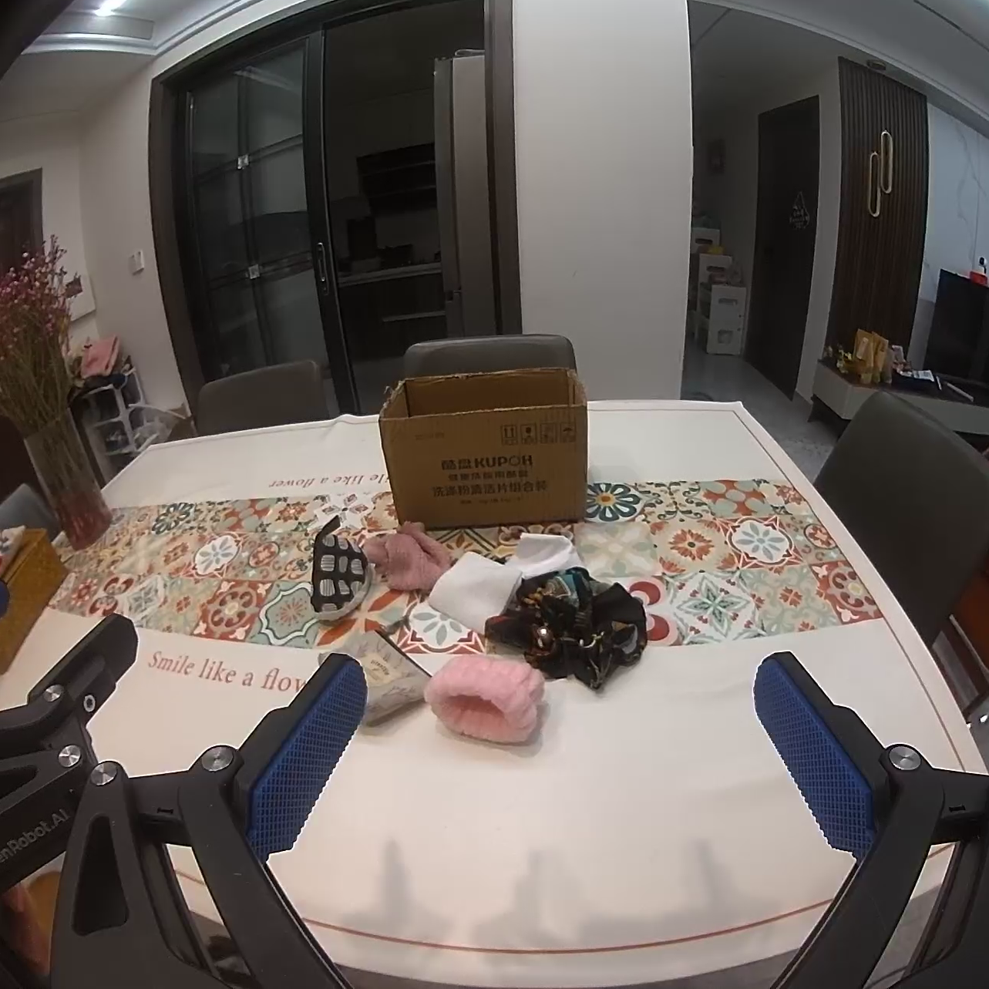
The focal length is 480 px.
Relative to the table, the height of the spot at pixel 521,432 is 5 inches.
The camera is 14 inches above the table.
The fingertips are 10 inches off the table.
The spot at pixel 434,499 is 2 inches above the table.
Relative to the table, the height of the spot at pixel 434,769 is 0 inches.
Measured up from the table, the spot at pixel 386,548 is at 2 inches.
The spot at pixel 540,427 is 5 inches above the table.
